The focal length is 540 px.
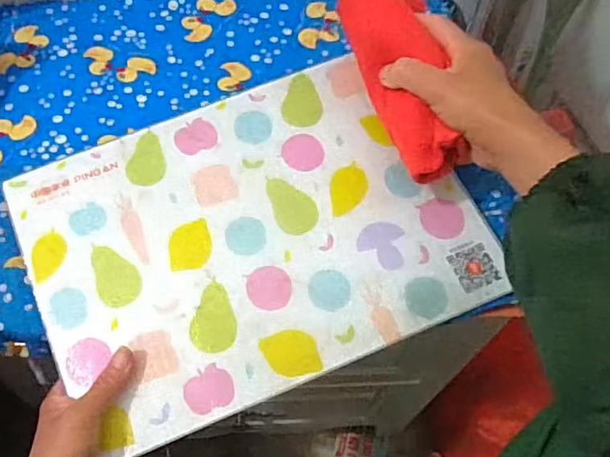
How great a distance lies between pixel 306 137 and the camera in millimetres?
465

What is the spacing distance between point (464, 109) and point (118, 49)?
362 millimetres

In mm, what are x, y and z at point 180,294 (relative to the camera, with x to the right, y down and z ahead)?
(-98, 52, 400)

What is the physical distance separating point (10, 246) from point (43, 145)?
111mm

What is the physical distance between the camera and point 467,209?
0.451 meters

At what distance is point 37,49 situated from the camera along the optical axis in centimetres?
54.5

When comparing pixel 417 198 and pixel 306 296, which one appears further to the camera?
pixel 417 198

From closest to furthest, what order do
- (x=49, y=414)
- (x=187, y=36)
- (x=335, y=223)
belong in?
(x=49, y=414) < (x=335, y=223) < (x=187, y=36)

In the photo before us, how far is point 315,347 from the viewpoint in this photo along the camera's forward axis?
395 millimetres

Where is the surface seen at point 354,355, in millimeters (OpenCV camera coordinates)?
(34, 94, 396)

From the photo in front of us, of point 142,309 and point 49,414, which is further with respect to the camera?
point 142,309

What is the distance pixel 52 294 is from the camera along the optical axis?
38.7 centimetres

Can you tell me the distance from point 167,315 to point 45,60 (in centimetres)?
32.6

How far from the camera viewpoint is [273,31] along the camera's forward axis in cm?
59.2

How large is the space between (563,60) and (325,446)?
39.44 inches

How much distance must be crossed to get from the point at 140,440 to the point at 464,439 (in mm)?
547

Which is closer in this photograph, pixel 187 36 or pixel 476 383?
pixel 187 36

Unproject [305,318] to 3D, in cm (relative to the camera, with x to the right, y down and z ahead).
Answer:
(-0.2, 6.9, 40.3)

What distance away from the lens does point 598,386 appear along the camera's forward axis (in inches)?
11.63

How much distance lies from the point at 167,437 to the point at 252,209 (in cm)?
18.6

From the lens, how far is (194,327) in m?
0.389

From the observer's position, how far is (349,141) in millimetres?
466

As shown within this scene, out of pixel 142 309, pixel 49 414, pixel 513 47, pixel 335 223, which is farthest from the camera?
pixel 513 47
